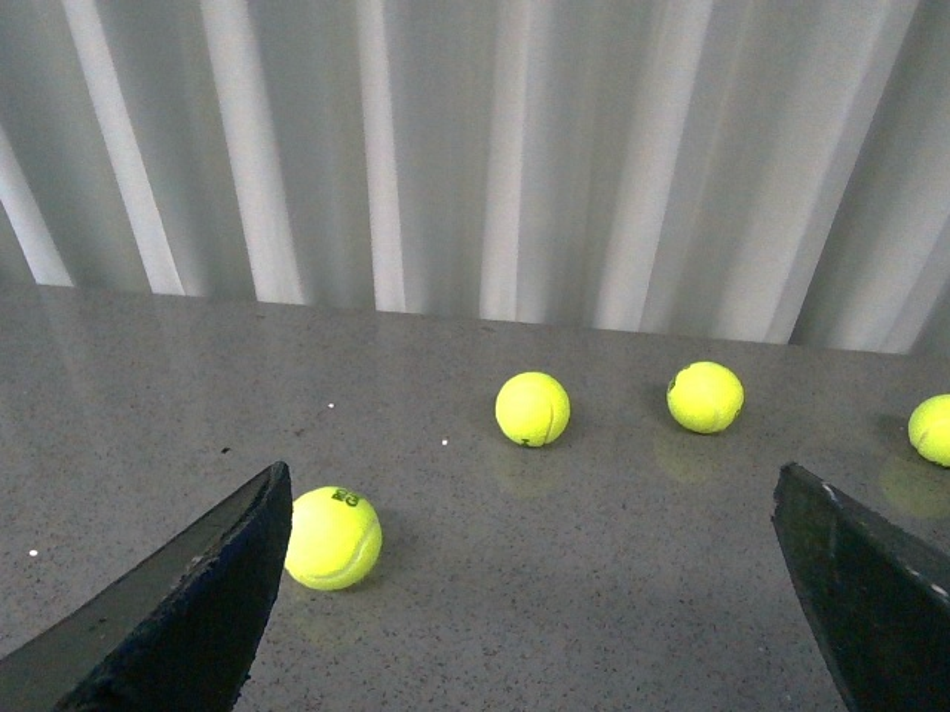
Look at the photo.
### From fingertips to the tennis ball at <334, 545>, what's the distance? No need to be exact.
31 centimeters

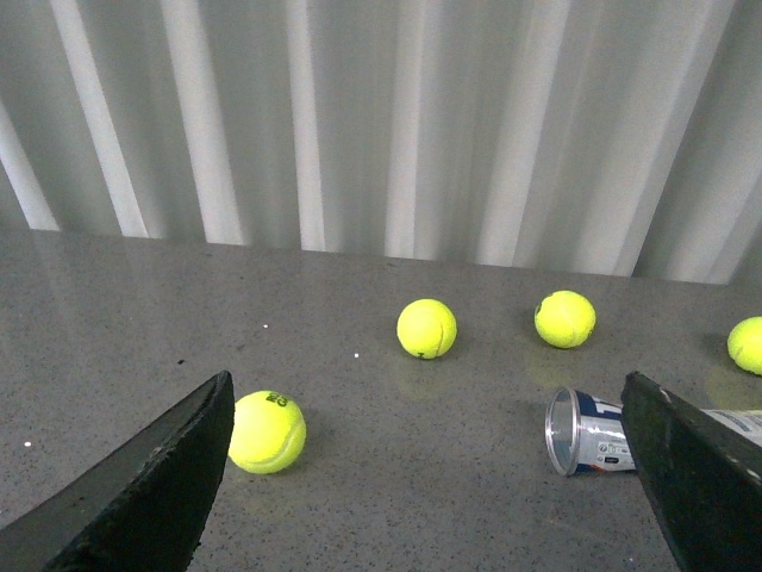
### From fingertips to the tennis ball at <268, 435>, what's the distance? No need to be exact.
31 centimeters

